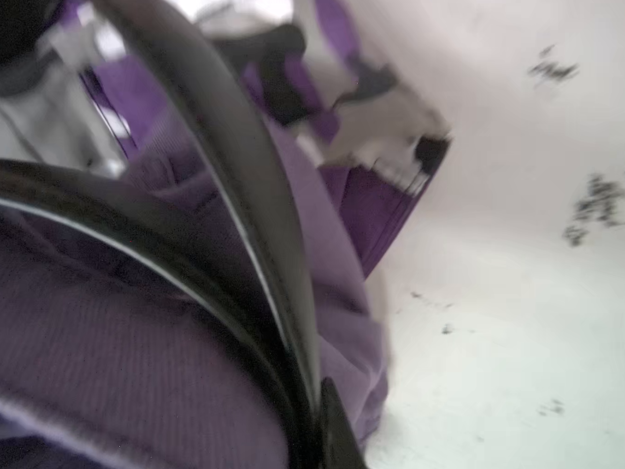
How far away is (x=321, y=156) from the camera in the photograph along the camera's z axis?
166 mm

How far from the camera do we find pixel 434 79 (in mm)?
233

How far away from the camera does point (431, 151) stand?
22.2cm

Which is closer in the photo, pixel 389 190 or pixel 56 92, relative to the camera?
pixel 56 92

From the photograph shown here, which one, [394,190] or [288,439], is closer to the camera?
[288,439]

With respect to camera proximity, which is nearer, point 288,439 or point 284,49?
point 288,439

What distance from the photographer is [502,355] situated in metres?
0.218

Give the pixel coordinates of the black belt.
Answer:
(241, 145)

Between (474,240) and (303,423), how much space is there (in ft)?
0.634

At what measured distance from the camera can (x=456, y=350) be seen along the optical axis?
221mm

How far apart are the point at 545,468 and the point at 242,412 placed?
24.2 centimetres

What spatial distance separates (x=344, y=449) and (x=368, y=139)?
0.442 feet

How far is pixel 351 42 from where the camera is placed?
169 millimetres

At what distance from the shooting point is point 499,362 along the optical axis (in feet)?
0.715

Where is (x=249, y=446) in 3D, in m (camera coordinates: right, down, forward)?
(-0.012, 0.038, 0.062)

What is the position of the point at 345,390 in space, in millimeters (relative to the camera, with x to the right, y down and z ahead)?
(15, 68, 150)

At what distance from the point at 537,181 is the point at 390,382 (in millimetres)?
166

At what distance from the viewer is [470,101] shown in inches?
9.02
